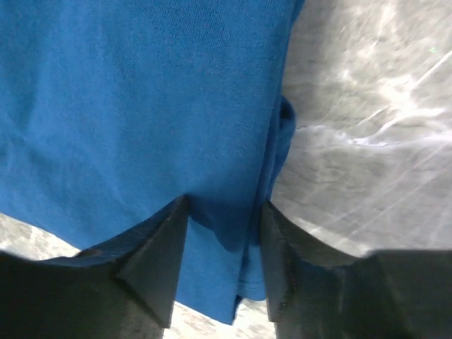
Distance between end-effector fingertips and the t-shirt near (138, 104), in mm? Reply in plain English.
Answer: The Euclidean distance from the gripper fingertips to the t-shirt near (138, 104) is 66 millimeters.
